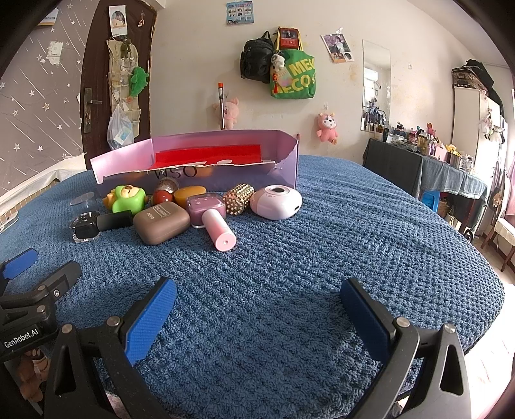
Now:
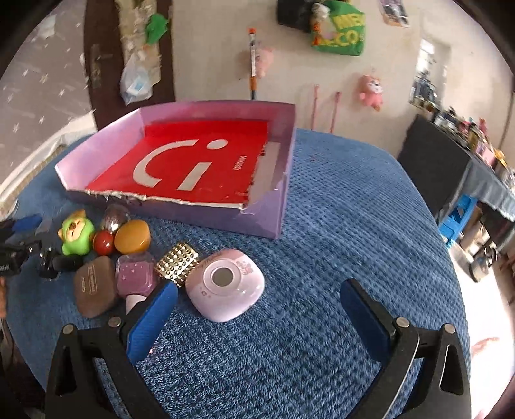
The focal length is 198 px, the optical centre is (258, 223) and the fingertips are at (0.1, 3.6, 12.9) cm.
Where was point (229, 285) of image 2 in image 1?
[283, 192]
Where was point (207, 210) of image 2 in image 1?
[252, 168]
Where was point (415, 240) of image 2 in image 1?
[382, 190]
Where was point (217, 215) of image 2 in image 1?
[257, 172]
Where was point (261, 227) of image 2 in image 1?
[285, 180]
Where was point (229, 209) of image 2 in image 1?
[267, 164]
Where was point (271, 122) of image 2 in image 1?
[263, 144]
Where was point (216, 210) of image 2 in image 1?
[258, 168]
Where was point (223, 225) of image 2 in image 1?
[259, 183]
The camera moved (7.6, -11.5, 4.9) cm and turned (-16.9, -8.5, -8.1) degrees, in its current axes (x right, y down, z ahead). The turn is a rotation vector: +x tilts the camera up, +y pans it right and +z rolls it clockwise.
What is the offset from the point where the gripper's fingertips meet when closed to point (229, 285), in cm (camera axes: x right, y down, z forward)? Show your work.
In image 1: (283, 192)
Lens distortion: small
Corrected for the turn = (283, 192) rotated by (16.9, 8.5, 8.1) degrees = (327, 132)
Disparity in y = 132 - 285 = -153 px
Pixels from centre = 132 - 223 = -91 px
Depth = (focal length * move down - pixels from centre * move ahead) / disparity = (198 * (-11.5) - (-91) * 4.9) / (-153) = (-2277 - (-445.9)) / (-153) = -1831.1 / (-153) = 12.0 cm
Right of the camera = (x - centre x) * depth / focal length = (229 - 258) * 12.0 / 198 = -1.8 cm
Down from the camera = (y - centre y) * depth / focal length = (285 - 223) * 12.0 / 198 = 3.8 cm
Offset = (right, down, depth) - fingertips = (-1.8, 3.8, 12.0) - (0.1, 3.6, 12.9) = (-1.9, 0.2, -0.9) cm
Between the fingers? yes
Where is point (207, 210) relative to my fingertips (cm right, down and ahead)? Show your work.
In image 1: (252, 168)
Lens distortion: small
Corrected for the turn = (252, 168) rotated by (16.9, 8.5, 8.1) degrees = (297, 98)
Disparity in y = 98 - 210 = -112 px
Pixels from centre = 98 - 223 = -125 px
Depth = (focal length * move down - pixels from centre * move ahead) / disparity = (198 * (-11.5) - (-125) * 4.9) / (-112) = (-2277 - (-612.5)) / (-112) = -1664.5 / (-112) = 14.9 cm
Right of the camera = (x - centre x) * depth / focal length = (207 - 258) * 14.9 / 198 = -3.8 cm
Down from the camera = (y - centre y) * depth / focal length = (210 - 223) * 14.9 / 198 = -1.0 cm
Offset = (right, down, depth) - fingertips = (-3.8, -1.0, 14.9) - (0.1, 3.6, 12.9) = (-3.9, -4.6, 2.0) cm
Between the fingers? no
